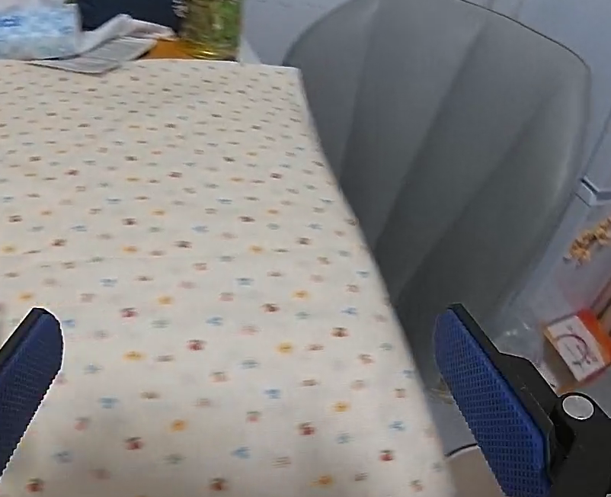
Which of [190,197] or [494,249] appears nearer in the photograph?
[190,197]

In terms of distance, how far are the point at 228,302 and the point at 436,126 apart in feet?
1.537

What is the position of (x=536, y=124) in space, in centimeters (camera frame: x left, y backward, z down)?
(-28.9, -51.3, -14.0)

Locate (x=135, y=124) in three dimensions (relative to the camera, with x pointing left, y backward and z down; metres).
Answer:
(0.169, -0.434, -0.122)

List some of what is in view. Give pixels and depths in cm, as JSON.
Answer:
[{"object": "dotted tablecloth", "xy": [132, 226], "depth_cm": 32.9}, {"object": "tissue pack", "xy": [28, 24], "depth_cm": 47.7}]

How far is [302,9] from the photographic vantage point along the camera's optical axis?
1012 mm

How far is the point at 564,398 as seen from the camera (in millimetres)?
79

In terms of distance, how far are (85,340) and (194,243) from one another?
0.112 meters

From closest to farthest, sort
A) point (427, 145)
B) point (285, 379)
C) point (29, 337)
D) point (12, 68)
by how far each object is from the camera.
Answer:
1. point (29, 337)
2. point (285, 379)
3. point (12, 68)
4. point (427, 145)

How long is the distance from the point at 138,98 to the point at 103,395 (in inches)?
14.21

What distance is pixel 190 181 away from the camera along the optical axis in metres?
0.386

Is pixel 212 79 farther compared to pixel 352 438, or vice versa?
pixel 212 79

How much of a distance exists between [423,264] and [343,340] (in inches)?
15.95

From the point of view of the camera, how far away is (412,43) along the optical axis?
2.107 ft

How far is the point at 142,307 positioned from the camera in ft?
0.913

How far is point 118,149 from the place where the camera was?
15.63 inches

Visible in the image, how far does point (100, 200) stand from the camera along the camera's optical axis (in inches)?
13.45

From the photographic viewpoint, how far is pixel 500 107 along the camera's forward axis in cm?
56.2
